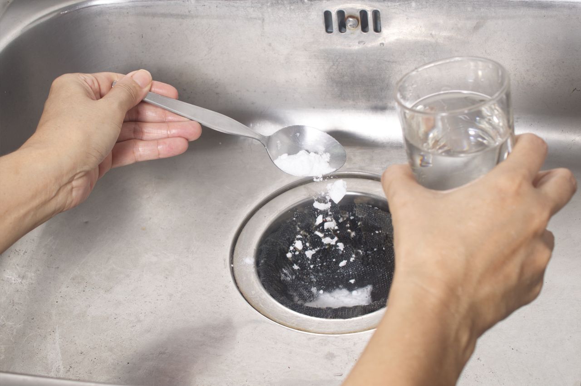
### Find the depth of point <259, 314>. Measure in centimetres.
The depth is 58.8 centimeters.

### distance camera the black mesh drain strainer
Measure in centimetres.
I'd estimate 63.5 centimeters.

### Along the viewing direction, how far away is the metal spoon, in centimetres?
Maybe 66.7 centimeters.

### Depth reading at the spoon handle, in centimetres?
63.4 centimeters, roughly.

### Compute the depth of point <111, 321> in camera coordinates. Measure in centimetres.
I'd estimate 59.7 centimeters.

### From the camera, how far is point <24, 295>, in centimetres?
I'd say 61.8 centimeters.

